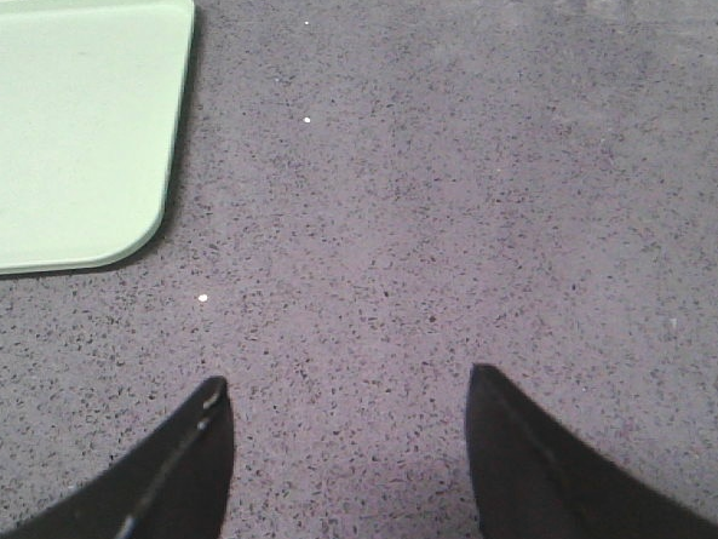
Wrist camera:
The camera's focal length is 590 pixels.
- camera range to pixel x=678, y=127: 14.6 inches
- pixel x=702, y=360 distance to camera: 11.1 inches
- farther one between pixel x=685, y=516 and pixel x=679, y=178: pixel x=679, y=178
